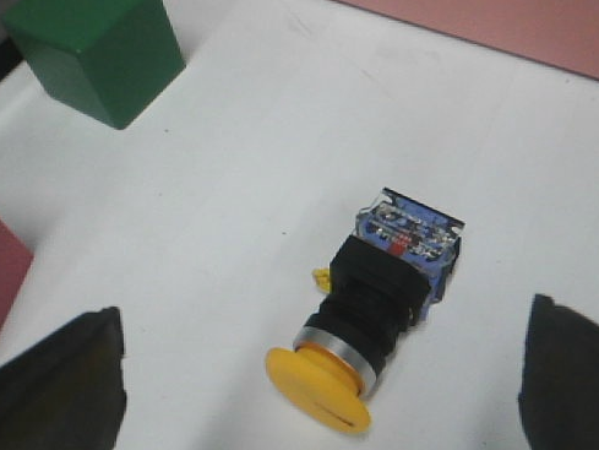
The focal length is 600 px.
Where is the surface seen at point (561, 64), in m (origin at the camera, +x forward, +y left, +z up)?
(0.264, -0.116, 0.071)

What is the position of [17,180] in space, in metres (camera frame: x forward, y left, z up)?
(0.263, 0.120, 0.019)

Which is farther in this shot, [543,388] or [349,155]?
[349,155]

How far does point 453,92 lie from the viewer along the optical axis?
0.27m

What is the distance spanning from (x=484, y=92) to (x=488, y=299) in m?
0.10

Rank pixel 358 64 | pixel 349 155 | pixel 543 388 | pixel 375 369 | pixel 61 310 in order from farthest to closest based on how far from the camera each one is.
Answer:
1. pixel 358 64
2. pixel 349 155
3. pixel 61 310
4. pixel 375 369
5. pixel 543 388

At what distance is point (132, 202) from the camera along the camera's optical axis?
0.25 metres

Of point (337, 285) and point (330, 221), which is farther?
point (330, 221)

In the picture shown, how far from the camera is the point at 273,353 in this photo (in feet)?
0.60

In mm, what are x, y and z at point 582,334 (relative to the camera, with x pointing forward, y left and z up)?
(96, -45, -17)

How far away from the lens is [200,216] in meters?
0.25

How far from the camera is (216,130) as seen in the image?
0.27m

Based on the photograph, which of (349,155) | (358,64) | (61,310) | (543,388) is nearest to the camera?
(543,388)

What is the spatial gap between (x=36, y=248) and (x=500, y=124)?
198mm

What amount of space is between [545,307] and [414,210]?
0.10 metres

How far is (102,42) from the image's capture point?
0.784ft

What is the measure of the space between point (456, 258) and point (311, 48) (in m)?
0.14

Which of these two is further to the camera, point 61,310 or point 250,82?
point 250,82

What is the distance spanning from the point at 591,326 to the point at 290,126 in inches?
7.35

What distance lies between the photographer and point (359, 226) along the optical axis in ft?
0.68

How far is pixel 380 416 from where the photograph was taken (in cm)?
20.1

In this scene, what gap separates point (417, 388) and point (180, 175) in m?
0.13

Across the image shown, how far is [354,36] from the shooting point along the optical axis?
29.4cm
